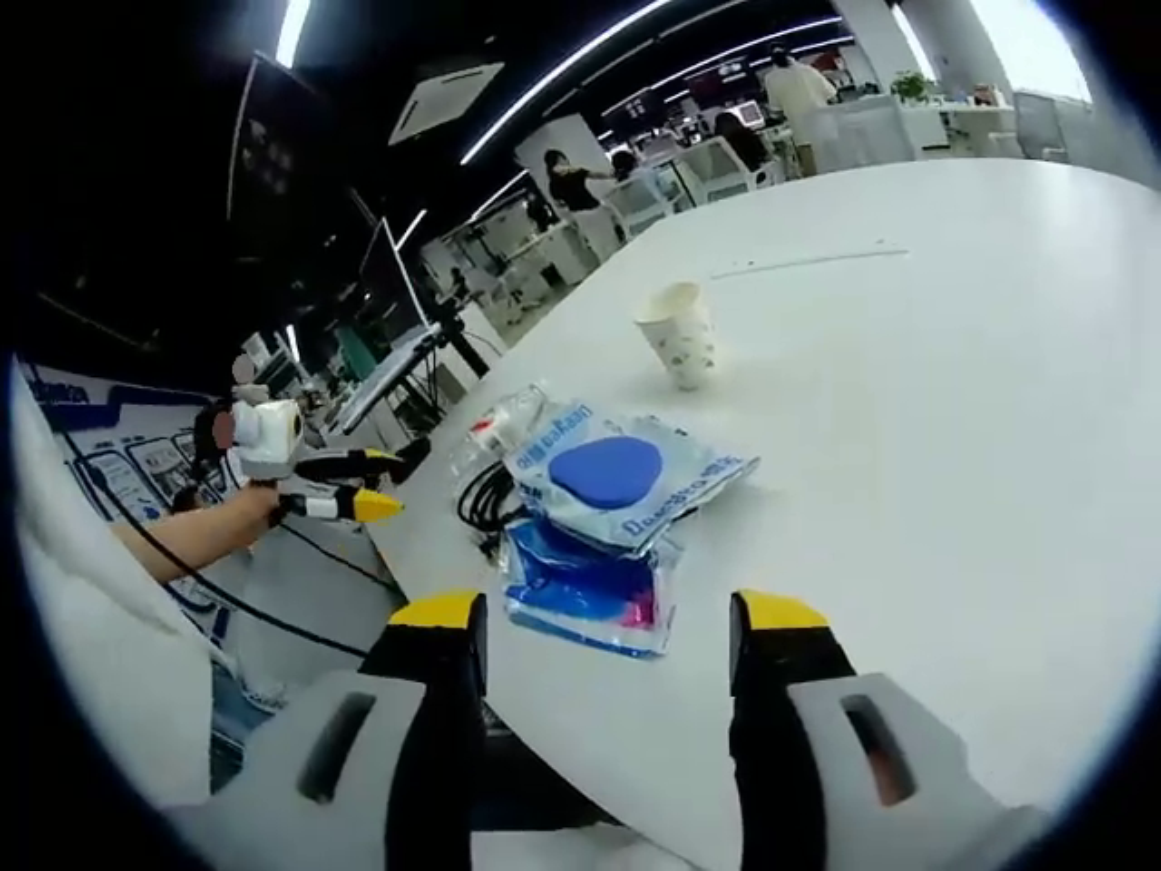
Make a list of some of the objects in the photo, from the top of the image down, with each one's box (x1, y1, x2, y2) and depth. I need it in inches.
computer monitor: [606, 91, 666, 142]; 103.1 in
computer monitor: [727, 100, 766, 129]; 87.6 in
white office chair: [678, 138, 775, 205]; 87.6 in
white office chair: [604, 176, 675, 240]; 106.2 in
computer monitor: [357, 221, 430, 343]; 26.9 in
white paper cup: [635, 281, 717, 390]; 11.8 in
white blue plastic package: [504, 401, 760, 555]; 10.0 in
blue oval object: [548, 436, 662, 510]; 10.5 in
black coiled cable: [457, 461, 528, 553]; 14.7 in
blue plastic packet: [501, 519, 682, 659]; 9.7 in

